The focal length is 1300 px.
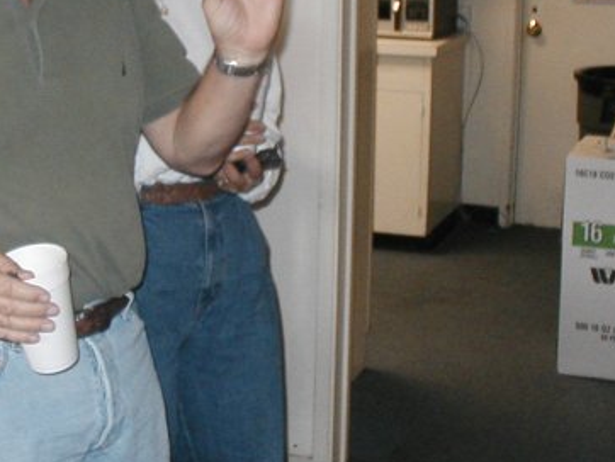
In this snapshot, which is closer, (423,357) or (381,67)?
(423,357)

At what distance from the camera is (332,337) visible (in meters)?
3.09

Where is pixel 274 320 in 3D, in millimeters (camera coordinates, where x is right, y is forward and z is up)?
(-54, 2119, -144)

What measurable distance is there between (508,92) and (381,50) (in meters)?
0.76

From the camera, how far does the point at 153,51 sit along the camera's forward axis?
173cm

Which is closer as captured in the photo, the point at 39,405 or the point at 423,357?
the point at 39,405

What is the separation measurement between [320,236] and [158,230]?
103 centimetres

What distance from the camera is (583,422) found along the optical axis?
367 centimetres

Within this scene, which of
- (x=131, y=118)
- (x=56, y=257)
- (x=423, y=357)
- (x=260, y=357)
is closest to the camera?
(x=56, y=257)

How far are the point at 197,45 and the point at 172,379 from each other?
1.78 feet

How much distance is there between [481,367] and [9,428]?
107 inches

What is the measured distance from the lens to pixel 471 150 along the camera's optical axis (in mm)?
5751

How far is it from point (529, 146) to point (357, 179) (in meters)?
2.40

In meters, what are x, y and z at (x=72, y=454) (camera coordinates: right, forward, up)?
(-0.28, 1.56, -0.27)

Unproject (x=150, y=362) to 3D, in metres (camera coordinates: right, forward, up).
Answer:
(-0.20, 1.68, -0.17)

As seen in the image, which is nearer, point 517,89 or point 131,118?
point 131,118

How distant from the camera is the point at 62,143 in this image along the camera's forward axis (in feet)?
5.04

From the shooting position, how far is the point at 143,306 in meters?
2.02

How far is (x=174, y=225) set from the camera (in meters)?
2.03

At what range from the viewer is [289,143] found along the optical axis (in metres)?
3.00

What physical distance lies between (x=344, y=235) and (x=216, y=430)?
1060mm

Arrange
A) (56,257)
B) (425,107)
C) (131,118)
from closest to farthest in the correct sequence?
(56,257)
(131,118)
(425,107)

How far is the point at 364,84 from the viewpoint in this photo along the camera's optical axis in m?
3.46
